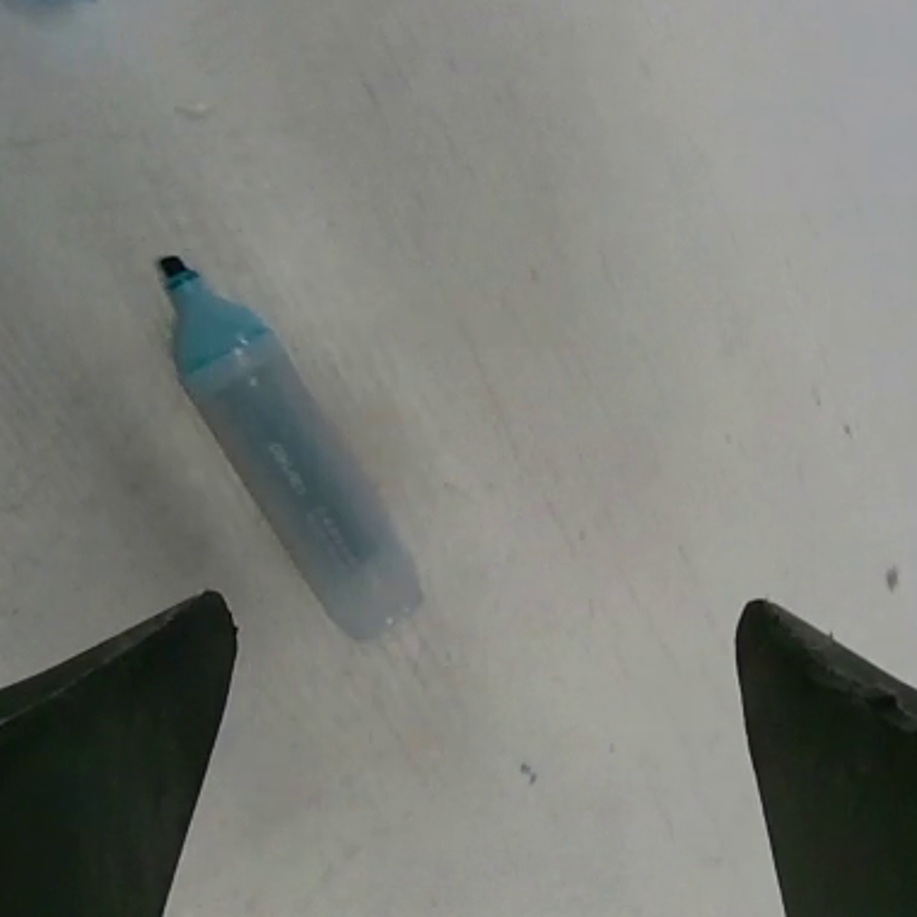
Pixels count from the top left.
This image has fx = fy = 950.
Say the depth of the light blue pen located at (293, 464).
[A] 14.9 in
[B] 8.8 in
[B]

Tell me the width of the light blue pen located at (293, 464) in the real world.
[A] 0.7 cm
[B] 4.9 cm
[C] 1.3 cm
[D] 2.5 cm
[D]

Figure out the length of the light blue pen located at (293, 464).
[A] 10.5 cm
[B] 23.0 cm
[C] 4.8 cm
[A]

